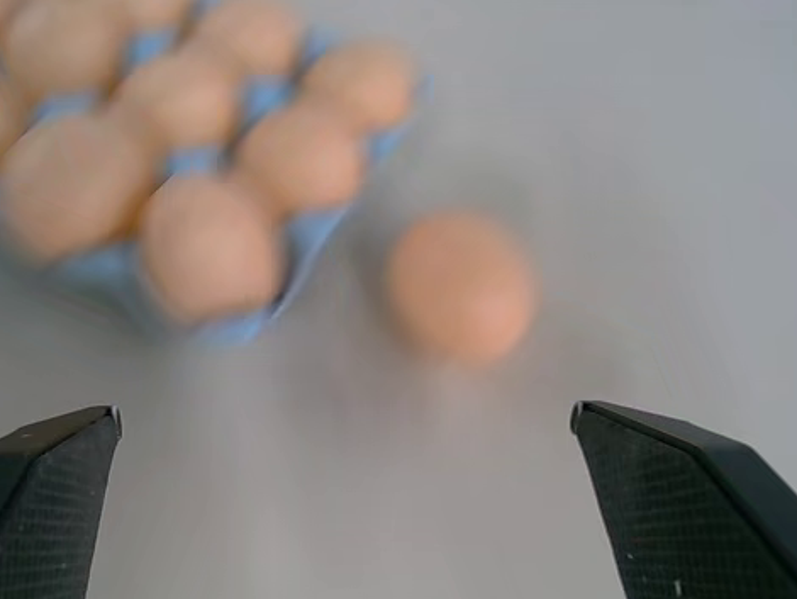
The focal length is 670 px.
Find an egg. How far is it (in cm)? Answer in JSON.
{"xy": [211, 245], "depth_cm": 17.1}
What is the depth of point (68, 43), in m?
0.216
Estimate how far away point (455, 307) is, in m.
0.180
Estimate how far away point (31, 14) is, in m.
0.219
